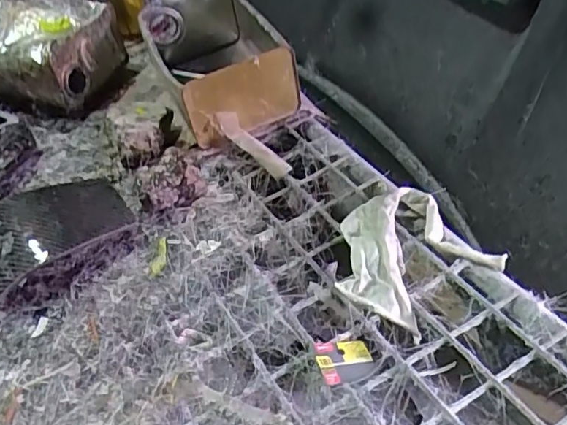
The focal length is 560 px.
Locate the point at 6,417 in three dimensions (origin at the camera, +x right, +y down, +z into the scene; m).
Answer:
(-0.253, 0.188, 0.500)

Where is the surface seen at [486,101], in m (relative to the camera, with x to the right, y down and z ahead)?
(0.469, -0.256, 1.304)

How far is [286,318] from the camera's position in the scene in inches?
22.01

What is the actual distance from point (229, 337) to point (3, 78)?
0.60m

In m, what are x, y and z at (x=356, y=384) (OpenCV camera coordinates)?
(0.065, 0.153, 0.496)

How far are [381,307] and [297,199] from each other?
206 millimetres

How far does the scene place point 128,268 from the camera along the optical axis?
0.63 meters

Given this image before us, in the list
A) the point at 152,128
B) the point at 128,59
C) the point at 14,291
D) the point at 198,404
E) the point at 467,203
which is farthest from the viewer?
the point at 467,203

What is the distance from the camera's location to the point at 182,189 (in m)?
0.69

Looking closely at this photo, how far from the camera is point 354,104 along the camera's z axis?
1.72 m

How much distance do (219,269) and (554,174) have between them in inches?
32.65

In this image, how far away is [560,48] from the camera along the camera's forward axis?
108.8 cm

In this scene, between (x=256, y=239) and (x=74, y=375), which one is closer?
(x=74, y=375)

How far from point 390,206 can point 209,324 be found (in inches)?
9.44

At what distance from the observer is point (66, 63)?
874 millimetres

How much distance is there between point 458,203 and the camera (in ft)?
4.56

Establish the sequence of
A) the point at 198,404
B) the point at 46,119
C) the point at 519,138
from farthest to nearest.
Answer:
the point at 519,138, the point at 46,119, the point at 198,404

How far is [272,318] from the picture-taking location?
0.56 metres

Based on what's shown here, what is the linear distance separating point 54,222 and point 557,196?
0.97 meters

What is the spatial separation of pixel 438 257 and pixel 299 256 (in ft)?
0.49

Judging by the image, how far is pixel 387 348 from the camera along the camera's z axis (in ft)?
1.70

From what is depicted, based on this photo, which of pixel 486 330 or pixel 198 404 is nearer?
pixel 198 404

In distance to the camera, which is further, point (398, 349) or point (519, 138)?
point (519, 138)
